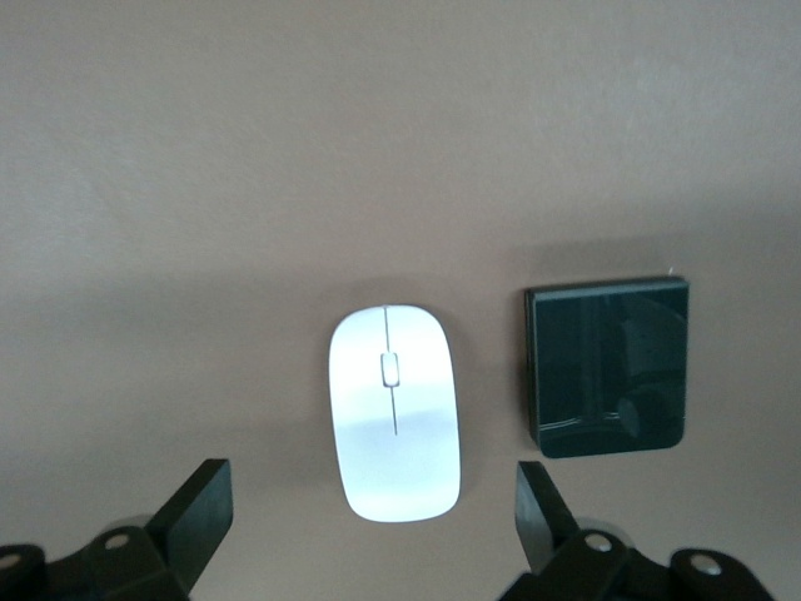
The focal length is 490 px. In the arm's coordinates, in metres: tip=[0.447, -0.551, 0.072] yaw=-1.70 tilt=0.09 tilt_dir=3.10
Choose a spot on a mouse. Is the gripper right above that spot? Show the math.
Mouse: pixel (392, 413)
Spot straight below the gripper: (380, 420)
Offset right in the image ≈ 0.006 m
Offset up in the image ≈ 0.004 m
Image right, in the arm's axes = (cos(yaw), sin(yaw)) = (cos(-1.70), sin(-1.70)) = (-0.129, -0.992)
Image up, in the arm's axes = (-sin(yaw), cos(yaw)) = (0.992, -0.129)
Move = offset right × image right + offset up × image up = 0.006 × (-0.129, -0.992) + 0.004 × (0.992, -0.129) = (0.003, -0.006) m
New position = tip + move = (0.447, -0.551) + (0.003, -0.006) = (0.450, -0.557) m
Length of the move = √(0.003² + (-0.006)²) = 0.007 m
Lined up (within 0.02 m)? 0.007 < 0.02, so yes
